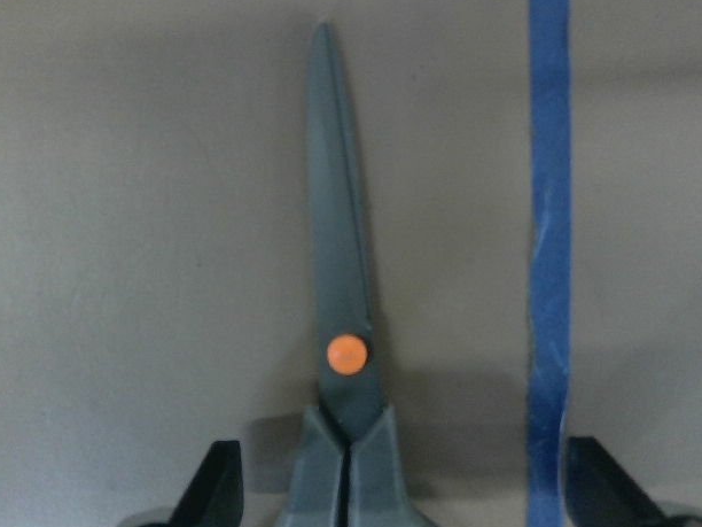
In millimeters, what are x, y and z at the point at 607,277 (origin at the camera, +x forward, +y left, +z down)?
(138, -67, 4)

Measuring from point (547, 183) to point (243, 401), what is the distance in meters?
0.099

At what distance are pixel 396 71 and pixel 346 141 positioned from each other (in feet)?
0.069

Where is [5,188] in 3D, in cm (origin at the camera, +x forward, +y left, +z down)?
(13.9, 9.0, -1.9)

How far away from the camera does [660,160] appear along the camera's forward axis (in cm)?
13.3

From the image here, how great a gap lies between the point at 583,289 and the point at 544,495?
0.193ft

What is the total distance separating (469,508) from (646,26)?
13.4 centimetres

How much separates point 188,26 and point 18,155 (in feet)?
0.181

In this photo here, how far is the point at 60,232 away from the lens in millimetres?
140

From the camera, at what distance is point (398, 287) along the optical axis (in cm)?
14.0

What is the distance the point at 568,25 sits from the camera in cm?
12.9

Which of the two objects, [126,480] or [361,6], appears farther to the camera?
[126,480]

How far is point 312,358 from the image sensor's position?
14.4cm

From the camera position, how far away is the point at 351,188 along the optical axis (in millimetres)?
134

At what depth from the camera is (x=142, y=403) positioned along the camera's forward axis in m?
0.147

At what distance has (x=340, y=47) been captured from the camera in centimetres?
13.1

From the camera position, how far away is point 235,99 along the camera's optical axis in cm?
13.4

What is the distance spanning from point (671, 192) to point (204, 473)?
0.135 metres

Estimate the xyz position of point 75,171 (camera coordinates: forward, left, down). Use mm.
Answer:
(138, 71, -24)
